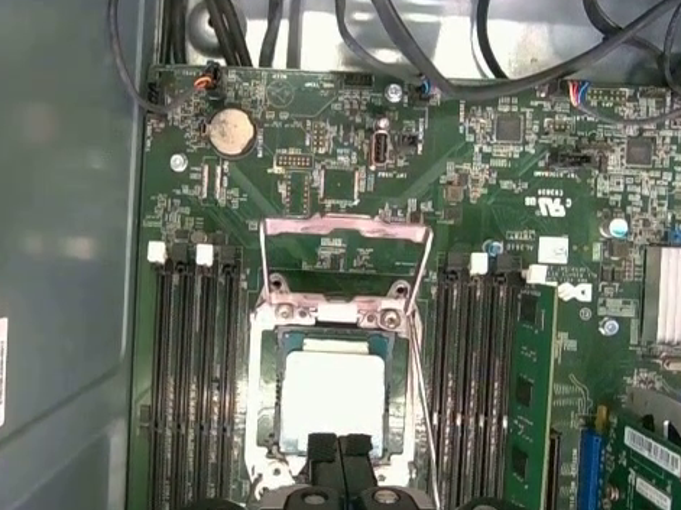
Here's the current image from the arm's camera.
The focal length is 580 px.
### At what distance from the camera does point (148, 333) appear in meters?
0.254m

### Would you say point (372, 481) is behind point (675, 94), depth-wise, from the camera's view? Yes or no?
no

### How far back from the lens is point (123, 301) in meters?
0.245m

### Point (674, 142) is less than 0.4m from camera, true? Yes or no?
yes

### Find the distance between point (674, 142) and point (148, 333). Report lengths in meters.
0.249m

